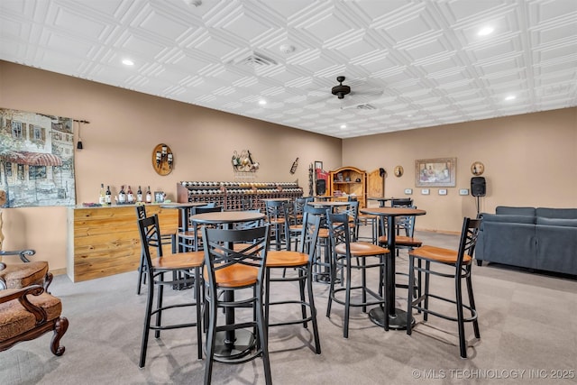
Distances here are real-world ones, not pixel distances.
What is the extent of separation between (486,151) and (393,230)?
644 cm

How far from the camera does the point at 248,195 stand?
6.50 meters

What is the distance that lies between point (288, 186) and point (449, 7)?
545 centimetres

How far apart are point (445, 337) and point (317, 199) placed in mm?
6854

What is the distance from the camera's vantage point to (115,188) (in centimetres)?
497

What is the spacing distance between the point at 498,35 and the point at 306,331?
3765mm

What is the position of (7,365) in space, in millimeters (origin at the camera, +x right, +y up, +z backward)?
(-2056, -1267, -2119)

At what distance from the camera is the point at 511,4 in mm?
2701

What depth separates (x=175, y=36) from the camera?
10.7 ft

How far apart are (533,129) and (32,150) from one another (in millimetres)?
9824

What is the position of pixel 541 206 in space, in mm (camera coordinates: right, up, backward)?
(5890, -315, -6742)

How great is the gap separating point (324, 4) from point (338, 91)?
73.2 inches

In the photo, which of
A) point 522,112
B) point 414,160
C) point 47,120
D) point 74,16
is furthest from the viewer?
point 414,160

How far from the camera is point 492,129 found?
24.1 ft

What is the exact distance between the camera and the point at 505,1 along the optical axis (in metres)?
2.66

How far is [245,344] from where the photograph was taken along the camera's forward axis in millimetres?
2303

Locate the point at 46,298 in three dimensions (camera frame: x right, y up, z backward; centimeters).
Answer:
(-188, -83, -225)

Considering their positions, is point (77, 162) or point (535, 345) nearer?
point (535, 345)

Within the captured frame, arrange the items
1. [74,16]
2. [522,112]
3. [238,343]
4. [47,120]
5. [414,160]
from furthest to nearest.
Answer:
[414,160], [522,112], [47,120], [74,16], [238,343]

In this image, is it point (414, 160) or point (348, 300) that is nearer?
point (348, 300)

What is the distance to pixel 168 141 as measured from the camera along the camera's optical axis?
5691mm

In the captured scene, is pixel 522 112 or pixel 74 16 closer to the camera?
pixel 74 16

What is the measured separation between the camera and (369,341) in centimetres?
243
